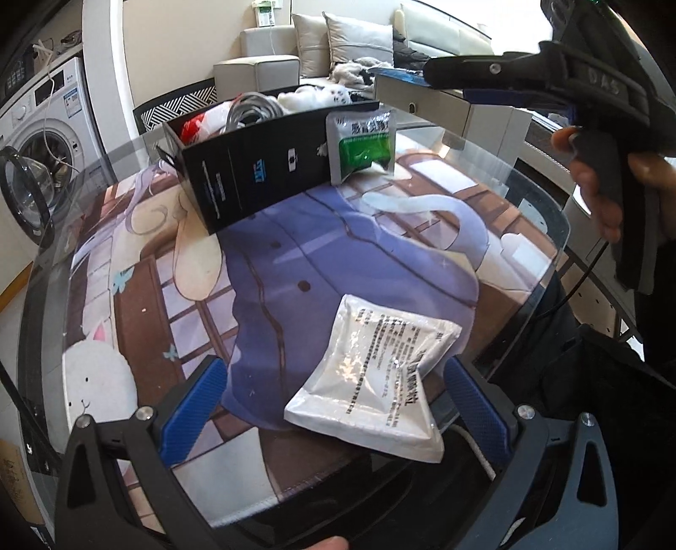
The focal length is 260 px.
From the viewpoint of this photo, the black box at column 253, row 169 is 17 cm away.
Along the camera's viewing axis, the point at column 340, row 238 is 18 cm out.
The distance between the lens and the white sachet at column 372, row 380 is 12 cm.
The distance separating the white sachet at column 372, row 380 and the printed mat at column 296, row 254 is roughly 10 cm.
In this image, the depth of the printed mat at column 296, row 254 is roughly 17 cm.
